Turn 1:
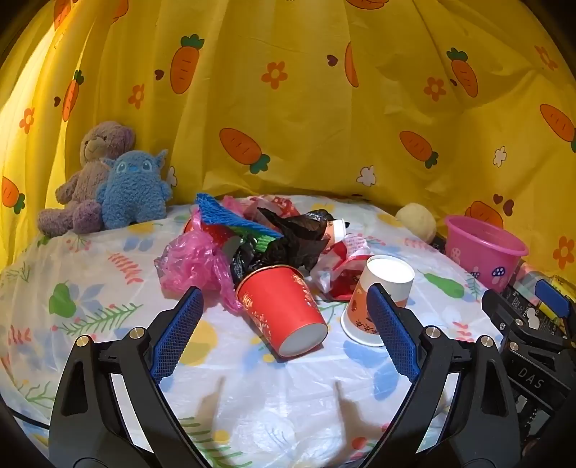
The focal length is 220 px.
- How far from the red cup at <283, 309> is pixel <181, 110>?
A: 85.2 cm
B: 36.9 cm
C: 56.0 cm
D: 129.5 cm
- C: 56.0 cm
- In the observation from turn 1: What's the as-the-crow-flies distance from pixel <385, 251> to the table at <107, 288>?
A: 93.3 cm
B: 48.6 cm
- B: 48.6 cm
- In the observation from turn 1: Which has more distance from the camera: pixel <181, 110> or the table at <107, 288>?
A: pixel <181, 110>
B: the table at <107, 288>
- A: pixel <181, 110>
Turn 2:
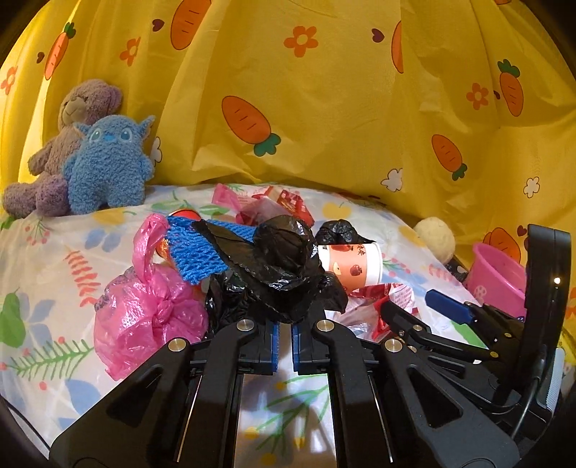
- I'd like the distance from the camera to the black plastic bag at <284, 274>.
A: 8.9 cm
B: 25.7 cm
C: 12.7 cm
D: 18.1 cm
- A: 8.9 cm
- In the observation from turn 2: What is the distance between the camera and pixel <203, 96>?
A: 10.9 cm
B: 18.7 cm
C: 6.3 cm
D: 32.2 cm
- D: 32.2 cm
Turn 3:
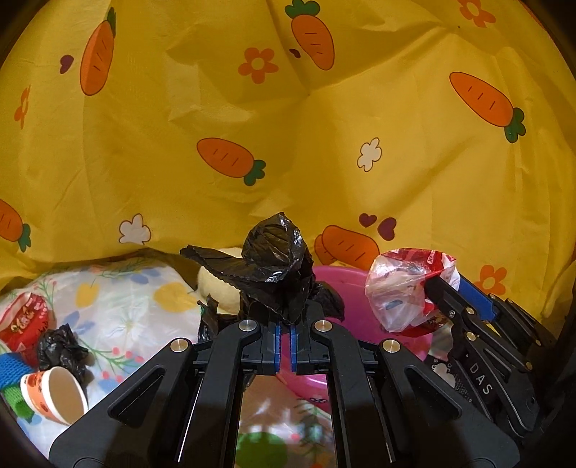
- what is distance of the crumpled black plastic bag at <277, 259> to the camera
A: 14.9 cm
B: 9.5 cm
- B: 9.5 cm
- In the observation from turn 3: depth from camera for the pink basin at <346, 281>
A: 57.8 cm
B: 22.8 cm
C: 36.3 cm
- C: 36.3 cm
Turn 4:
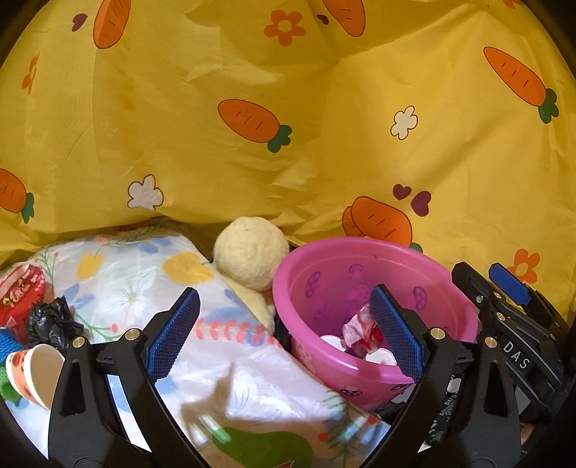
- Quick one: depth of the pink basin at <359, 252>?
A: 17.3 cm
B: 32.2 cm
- B: 32.2 cm
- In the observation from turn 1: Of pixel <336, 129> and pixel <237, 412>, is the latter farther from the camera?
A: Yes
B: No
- B: No
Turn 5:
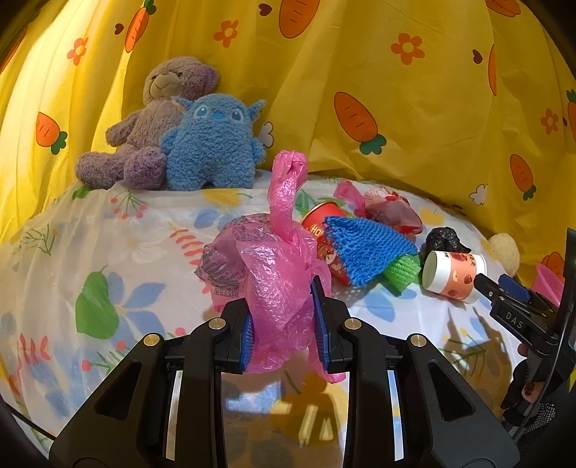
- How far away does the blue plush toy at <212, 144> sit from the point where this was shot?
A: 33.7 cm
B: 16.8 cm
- A: 33.7 cm
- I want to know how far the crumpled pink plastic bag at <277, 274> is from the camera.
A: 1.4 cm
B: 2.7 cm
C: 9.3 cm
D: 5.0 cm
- C: 9.3 cm
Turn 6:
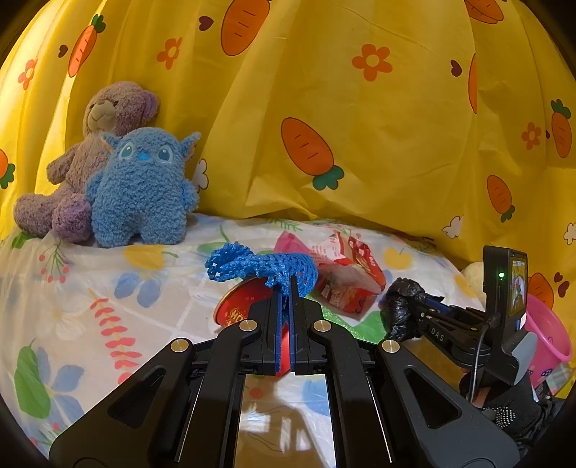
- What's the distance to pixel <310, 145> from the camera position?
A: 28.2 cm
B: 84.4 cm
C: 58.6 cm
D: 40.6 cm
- D: 40.6 cm
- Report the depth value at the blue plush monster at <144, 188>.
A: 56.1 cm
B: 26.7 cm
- B: 26.7 cm
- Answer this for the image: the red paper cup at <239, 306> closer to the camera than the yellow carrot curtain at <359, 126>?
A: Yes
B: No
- A: Yes
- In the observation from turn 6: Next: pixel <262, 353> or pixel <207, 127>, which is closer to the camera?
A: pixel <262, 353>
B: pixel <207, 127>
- A: pixel <262, 353>
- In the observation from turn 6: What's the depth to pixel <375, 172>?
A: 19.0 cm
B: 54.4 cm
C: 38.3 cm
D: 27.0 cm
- C: 38.3 cm
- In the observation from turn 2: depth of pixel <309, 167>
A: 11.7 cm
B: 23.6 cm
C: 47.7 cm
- C: 47.7 cm
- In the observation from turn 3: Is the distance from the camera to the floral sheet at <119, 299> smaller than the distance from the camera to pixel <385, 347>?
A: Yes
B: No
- B: No
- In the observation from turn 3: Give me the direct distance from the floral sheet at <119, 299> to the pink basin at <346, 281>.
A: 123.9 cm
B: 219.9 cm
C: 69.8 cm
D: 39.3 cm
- D: 39.3 cm
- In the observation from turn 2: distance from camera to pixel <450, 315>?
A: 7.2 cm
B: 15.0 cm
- B: 15.0 cm
